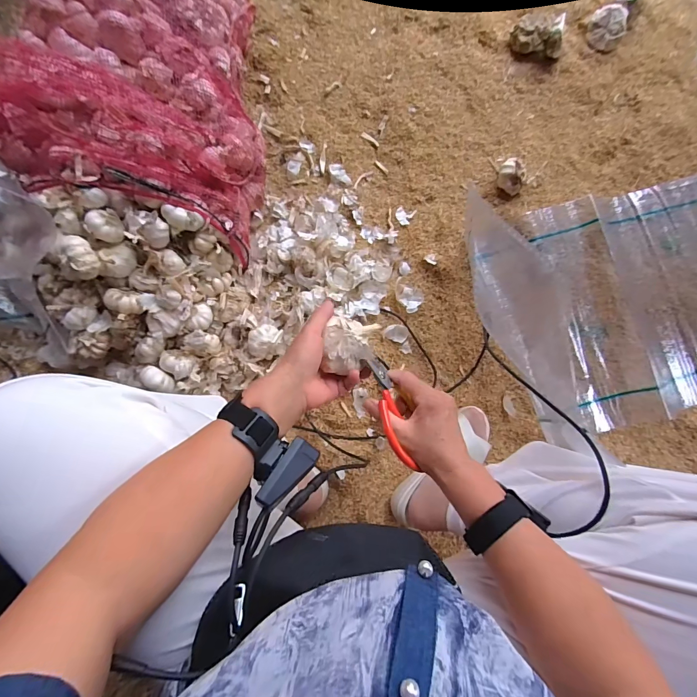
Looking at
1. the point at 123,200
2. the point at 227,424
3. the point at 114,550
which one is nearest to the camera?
the point at 114,550

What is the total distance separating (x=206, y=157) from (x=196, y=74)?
0.436ft

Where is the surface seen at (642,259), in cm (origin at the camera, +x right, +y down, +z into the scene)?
(60.1, -18.2, 72.2)

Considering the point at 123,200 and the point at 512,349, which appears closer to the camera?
the point at 123,200

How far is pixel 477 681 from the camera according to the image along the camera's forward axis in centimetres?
21.3

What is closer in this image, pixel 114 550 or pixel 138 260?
pixel 114 550

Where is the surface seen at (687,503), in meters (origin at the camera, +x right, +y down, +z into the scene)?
(0.316, 0.145, 0.328)

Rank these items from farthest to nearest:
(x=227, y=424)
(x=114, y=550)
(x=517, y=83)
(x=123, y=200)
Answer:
1. (x=517, y=83)
2. (x=123, y=200)
3. (x=227, y=424)
4. (x=114, y=550)

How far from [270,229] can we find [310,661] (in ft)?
2.222

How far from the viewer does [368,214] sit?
744 mm

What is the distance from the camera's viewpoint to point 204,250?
63.4 cm

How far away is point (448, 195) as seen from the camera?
0.750 metres

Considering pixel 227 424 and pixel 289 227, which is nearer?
pixel 227 424

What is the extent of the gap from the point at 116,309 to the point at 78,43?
1.369 feet

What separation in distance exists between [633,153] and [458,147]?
1.207ft

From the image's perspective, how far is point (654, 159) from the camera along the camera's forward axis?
29.31 inches

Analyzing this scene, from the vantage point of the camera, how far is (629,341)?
2.279 ft

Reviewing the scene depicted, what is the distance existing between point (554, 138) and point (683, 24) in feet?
1.259

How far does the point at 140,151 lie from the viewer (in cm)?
59.3

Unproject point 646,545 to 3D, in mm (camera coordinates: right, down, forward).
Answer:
(273, 180, 322)

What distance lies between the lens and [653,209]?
0.725 m

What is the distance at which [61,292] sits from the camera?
1.978 feet

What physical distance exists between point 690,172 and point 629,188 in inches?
5.15
